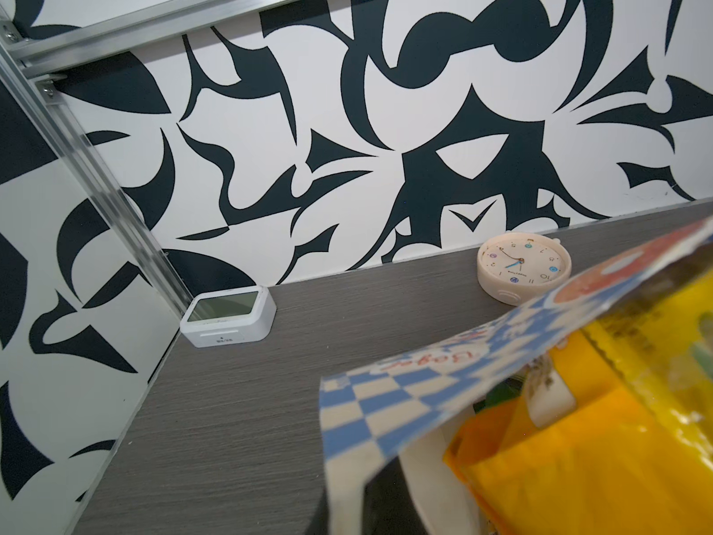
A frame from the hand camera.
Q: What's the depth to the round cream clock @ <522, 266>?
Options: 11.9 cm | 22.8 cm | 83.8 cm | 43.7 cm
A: 43.7 cm
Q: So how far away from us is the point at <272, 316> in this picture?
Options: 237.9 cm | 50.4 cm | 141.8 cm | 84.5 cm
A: 50.4 cm
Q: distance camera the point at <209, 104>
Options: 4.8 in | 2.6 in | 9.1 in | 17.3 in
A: 17.3 in
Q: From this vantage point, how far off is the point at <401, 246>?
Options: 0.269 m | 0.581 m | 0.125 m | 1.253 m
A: 0.581 m
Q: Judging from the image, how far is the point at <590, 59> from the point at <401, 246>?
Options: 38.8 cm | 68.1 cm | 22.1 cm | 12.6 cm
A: 38.8 cm
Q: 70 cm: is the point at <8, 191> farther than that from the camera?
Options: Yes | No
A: No
